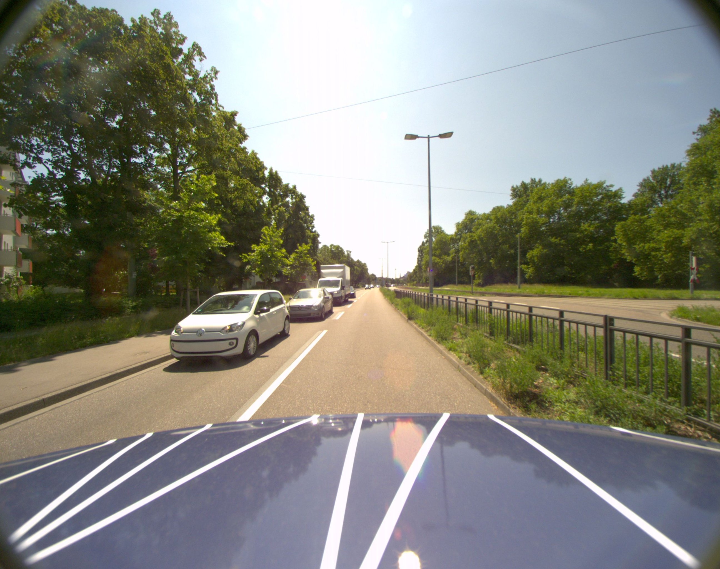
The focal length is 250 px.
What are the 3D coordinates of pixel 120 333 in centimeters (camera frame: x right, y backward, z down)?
(-708, -744, 136)

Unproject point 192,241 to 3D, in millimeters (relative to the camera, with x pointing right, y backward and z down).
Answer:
(-6755, -10125, -1834)

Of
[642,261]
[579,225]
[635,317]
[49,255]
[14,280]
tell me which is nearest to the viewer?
[635,317]

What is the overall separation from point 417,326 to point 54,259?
64.6 meters

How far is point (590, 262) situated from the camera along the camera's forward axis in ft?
155

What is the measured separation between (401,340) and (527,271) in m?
59.2

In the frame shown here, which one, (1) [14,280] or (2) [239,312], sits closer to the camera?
(2) [239,312]

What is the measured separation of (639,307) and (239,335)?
69.1ft

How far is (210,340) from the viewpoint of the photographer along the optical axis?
4972 millimetres

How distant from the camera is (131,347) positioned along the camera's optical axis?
265 inches

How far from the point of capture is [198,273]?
10360mm

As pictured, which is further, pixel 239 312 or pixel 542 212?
pixel 542 212

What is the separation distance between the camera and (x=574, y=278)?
49.5 meters

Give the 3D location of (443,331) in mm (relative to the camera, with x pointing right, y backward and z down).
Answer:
(2132, -6546, 1147)

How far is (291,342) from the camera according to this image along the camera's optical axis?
757cm

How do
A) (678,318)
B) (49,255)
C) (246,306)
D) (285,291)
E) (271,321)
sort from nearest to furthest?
(271,321)
(246,306)
(678,318)
(285,291)
(49,255)

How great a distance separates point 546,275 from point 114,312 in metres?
64.1

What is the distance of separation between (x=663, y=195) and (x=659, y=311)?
266ft

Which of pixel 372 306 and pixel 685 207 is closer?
pixel 372 306

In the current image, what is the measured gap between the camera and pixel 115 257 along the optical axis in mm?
11618

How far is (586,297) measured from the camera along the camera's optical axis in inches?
906

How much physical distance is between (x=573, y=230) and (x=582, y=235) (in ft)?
25.7

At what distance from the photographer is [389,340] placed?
741cm
